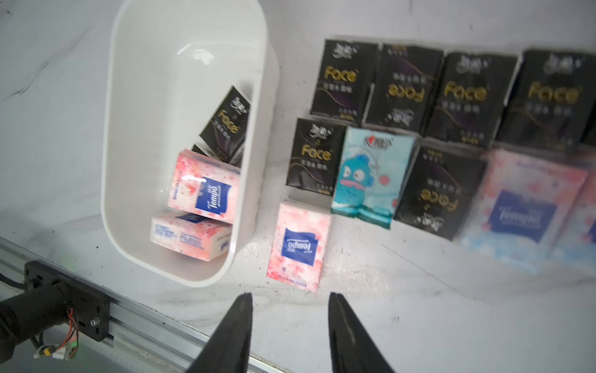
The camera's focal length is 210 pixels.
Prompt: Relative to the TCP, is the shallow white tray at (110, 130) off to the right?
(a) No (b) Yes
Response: (a)

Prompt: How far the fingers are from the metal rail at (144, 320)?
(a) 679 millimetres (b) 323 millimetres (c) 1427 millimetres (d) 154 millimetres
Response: (b)

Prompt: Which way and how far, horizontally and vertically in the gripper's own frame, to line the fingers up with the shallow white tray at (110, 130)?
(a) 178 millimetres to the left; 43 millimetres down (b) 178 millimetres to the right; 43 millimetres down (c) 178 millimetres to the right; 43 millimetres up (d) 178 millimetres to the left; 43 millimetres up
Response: (d)

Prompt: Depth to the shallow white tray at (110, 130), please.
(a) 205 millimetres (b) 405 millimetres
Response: (a)

